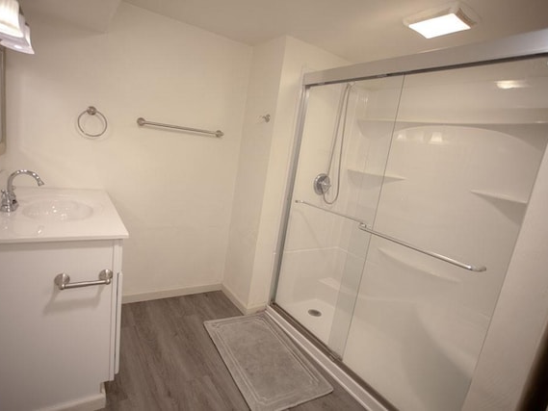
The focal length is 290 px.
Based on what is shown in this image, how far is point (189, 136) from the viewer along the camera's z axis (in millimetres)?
2177

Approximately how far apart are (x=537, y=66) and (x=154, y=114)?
2.08m

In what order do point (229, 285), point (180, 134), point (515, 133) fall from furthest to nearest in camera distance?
1. point (229, 285)
2. point (180, 134)
3. point (515, 133)

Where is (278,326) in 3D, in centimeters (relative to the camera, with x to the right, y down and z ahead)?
(3, 94, 223)

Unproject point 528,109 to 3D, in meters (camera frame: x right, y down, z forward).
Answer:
(1.37, -0.52, 1.61)

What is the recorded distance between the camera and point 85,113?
1.78 m

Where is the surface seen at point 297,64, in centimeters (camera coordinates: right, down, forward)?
(16, -100, 205)

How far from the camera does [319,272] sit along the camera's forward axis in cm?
252

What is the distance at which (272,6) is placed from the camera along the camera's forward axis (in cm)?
159

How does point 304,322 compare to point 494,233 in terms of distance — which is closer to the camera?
point 494,233

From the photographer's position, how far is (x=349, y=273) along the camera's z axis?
2113 millimetres

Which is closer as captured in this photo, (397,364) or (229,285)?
(397,364)

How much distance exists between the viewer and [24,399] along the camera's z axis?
3.85 ft

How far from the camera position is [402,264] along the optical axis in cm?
223

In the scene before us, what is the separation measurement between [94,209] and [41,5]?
1.07 metres

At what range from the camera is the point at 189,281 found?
2.47m

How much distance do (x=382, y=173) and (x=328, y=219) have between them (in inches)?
23.0

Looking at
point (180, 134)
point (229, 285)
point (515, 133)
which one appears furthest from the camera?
point (229, 285)

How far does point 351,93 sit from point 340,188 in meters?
0.71

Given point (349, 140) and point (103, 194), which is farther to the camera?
point (349, 140)

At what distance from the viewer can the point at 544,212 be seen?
98cm

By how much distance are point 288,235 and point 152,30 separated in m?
1.75

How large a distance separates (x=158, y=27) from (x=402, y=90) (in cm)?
166
